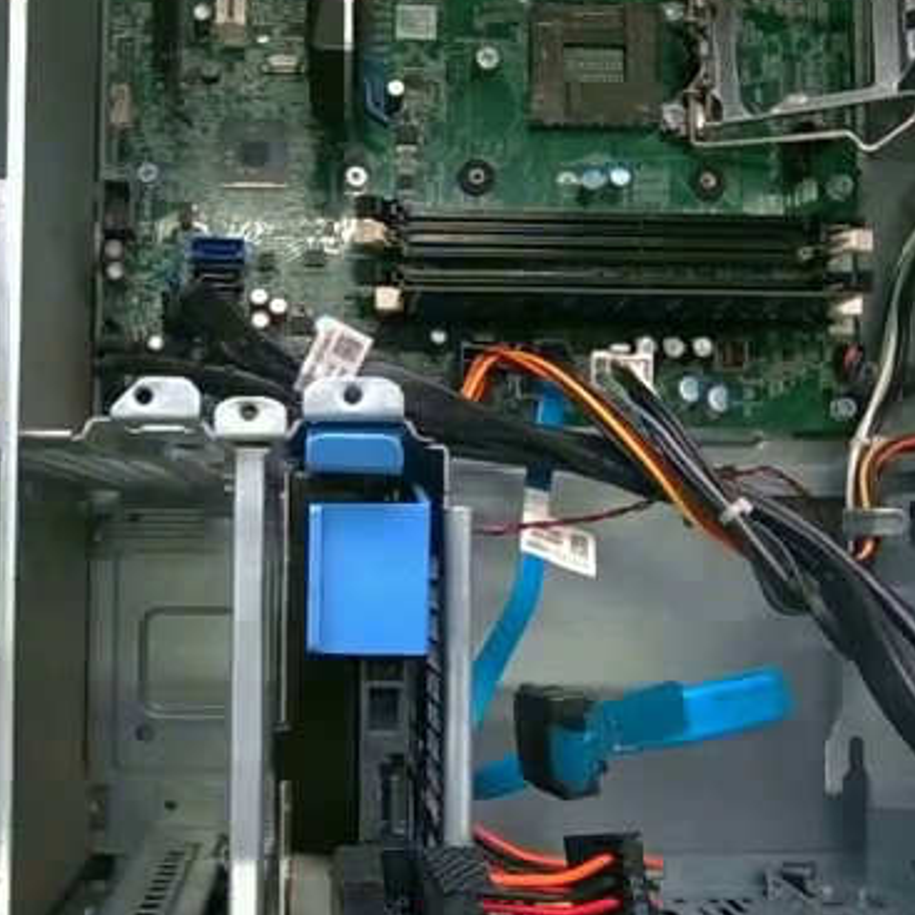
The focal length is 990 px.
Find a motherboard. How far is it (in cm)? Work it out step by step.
Position in the image: (397, 115)
Edge pixels: (105, 168), (858, 168)
Span in the image = 858 - 105 = 753 px
Real span ≈ 24.3 cm
Depth = focal length × real span / span in the image = 990 × 24.3 / 753 = 31.9 cm
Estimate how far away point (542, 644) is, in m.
0.331
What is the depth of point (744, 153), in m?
0.318
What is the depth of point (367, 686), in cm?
17.6
